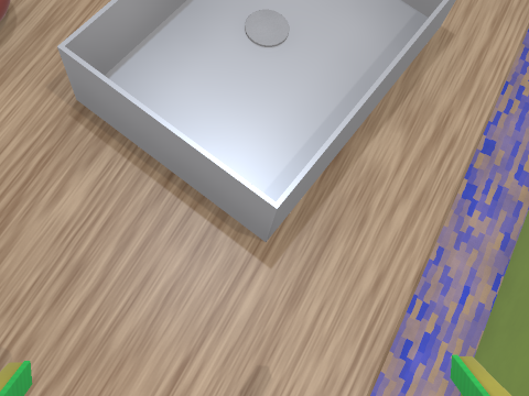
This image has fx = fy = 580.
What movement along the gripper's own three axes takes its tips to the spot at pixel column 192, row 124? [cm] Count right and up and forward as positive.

-2.6, 5.2, 16.9

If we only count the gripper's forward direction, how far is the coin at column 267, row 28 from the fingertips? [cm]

20.5

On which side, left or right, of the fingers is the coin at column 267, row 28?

right

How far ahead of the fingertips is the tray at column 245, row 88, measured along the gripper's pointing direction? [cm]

18.4

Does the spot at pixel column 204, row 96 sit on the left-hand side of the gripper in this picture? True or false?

True

